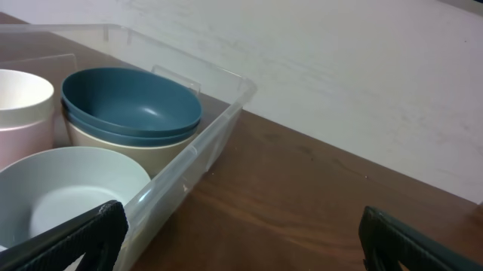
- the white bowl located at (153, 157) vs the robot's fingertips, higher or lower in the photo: higher
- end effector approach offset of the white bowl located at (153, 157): 172 millimetres
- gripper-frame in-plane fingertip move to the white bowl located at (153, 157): left by 100 millimetres, then down by 70 millimetres
